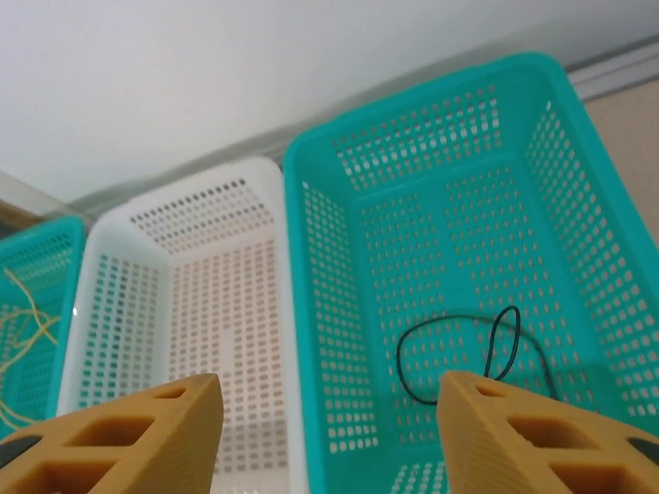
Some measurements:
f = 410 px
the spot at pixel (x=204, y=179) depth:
0.45 m
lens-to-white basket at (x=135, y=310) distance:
0.50 m
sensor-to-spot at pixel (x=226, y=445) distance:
0.43 m
